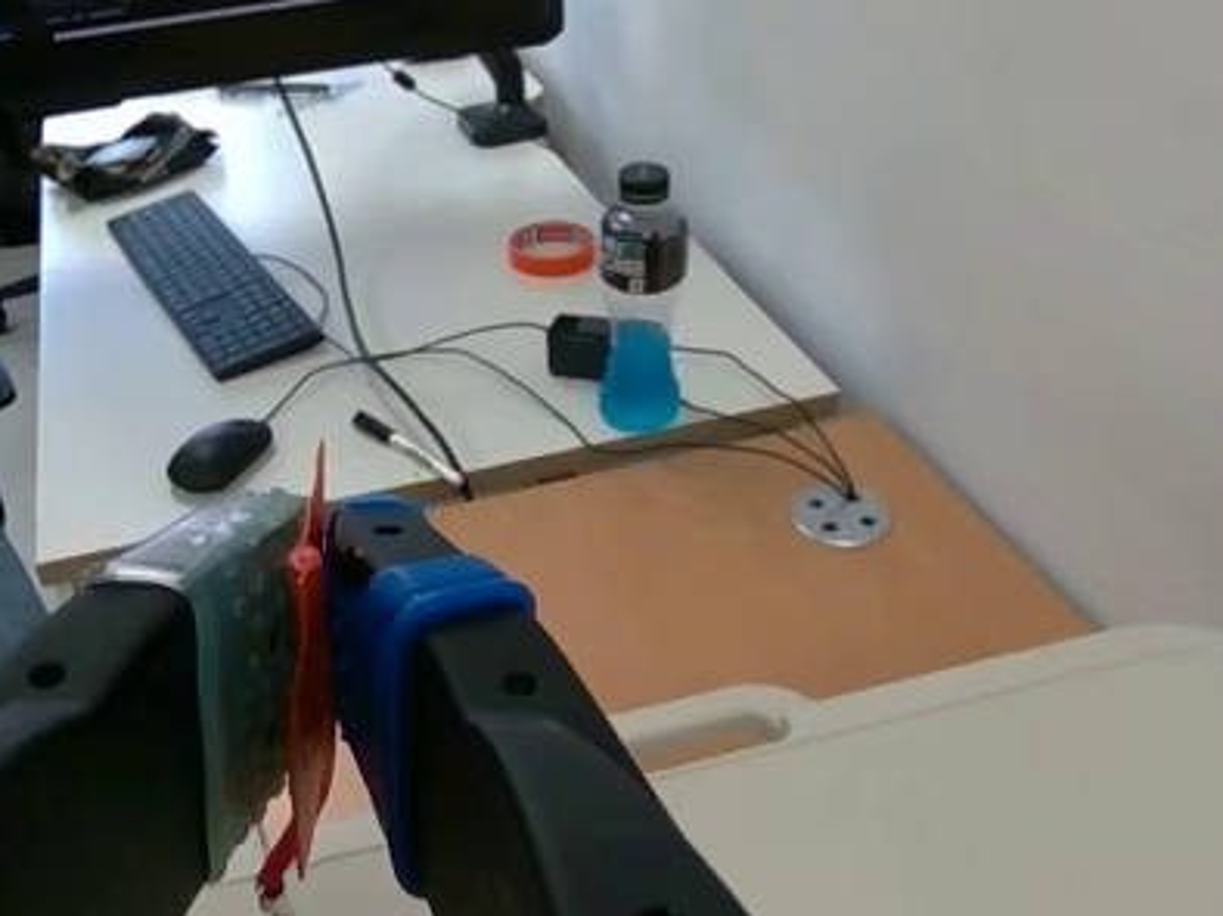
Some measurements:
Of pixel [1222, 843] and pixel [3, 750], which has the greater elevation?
Pixel [3, 750] is higher.
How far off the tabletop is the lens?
The camera is at 0.40 metres.
